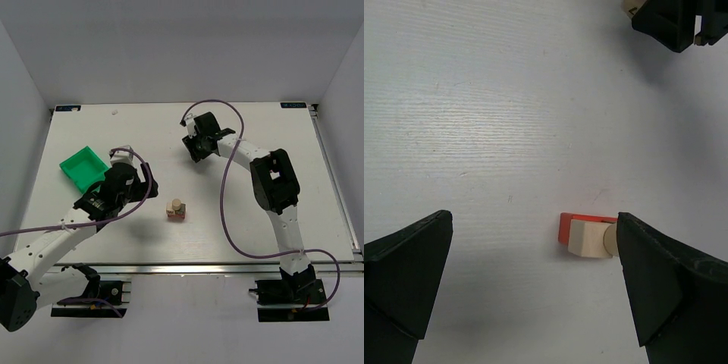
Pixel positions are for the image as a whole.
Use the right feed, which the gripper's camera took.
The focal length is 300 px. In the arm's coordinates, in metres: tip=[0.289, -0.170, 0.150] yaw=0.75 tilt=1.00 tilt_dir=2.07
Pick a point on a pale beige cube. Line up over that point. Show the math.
Pale beige cube: pixel (585, 238)
Where the gripper would land: (485, 212)
Offset right in the picture ~ 0.072 m
Offset up in the picture ~ -0.021 m
Picture right, in the arm's axes = (cos(yaw), sin(yaw)) = (cos(0.75), sin(0.75)) = (0.732, 0.682)
Picture up, in the arm's axes = (-sin(yaw), cos(yaw)) = (-0.682, 0.732)
Move = offset right * picture right + offset up * picture up = 0.072 * (0.732, 0.682) + (-0.021) * (-0.682, 0.732) = (0.067, 0.034) m
New position = tip + move = (0.289, -0.170) + (0.067, 0.034) = (0.356, -0.136) m
Distance to move = sqrt(0.067**2 + 0.034**2) = 0.075 m
Lined up before the move (within 0.02 m)? 0.075 >= 0.02, so no
